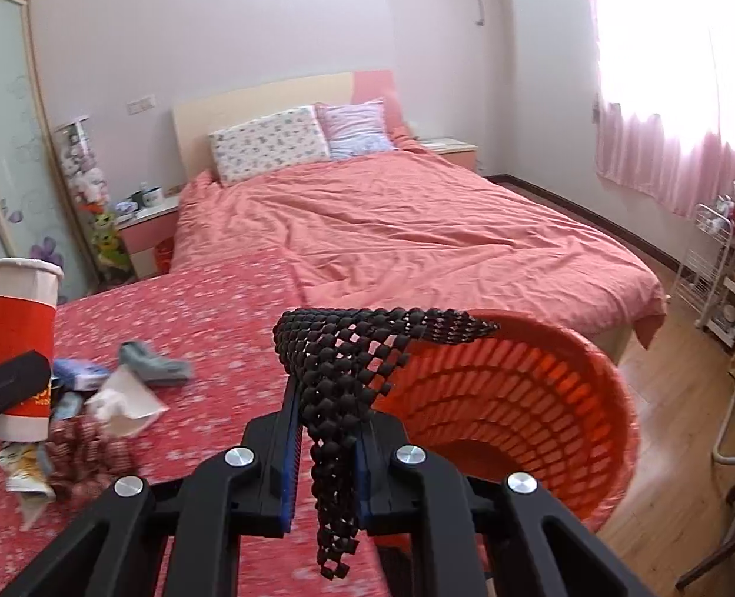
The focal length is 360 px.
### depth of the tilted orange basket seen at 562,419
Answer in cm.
36.1 cm

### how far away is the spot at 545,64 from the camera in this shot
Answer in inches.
80.6 in

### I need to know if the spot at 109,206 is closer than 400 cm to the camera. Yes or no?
yes

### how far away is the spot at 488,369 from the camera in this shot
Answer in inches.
16.3 in

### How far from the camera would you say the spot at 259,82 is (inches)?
75.1 in

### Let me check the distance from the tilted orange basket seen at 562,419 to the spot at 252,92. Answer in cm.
223.4 cm

